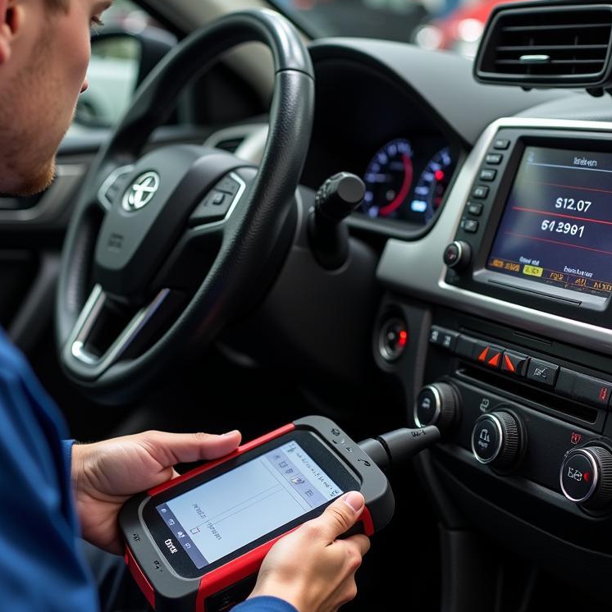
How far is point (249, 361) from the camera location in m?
1.57

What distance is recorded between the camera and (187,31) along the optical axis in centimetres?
181

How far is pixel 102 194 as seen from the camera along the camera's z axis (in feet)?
4.94

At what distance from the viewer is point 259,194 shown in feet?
3.79

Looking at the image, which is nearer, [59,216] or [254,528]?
[254,528]

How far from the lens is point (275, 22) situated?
1268mm

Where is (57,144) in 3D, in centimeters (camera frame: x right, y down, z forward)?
(-21, -14, 80)

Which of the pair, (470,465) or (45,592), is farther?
(470,465)

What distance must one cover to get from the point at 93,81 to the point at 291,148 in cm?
138

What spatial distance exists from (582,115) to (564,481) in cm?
47

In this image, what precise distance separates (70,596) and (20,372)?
14 cm

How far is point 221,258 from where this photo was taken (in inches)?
45.7

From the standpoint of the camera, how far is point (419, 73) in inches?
56.0

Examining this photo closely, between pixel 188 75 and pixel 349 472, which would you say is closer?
pixel 349 472

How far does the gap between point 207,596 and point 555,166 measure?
68 cm

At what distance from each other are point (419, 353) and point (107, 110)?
1.35 m

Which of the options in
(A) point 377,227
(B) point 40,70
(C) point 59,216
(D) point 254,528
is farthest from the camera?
(C) point 59,216

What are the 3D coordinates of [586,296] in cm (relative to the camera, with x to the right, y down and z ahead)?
(32, -1, 111)

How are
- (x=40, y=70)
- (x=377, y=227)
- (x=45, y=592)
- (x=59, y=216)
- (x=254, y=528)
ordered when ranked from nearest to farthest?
(x=45, y=592)
(x=40, y=70)
(x=254, y=528)
(x=377, y=227)
(x=59, y=216)

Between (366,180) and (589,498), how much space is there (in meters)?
0.81

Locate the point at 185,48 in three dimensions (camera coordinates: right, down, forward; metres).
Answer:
(-0.18, -0.39, 1.43)

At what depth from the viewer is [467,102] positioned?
4.51 feet

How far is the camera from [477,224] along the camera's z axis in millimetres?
1275
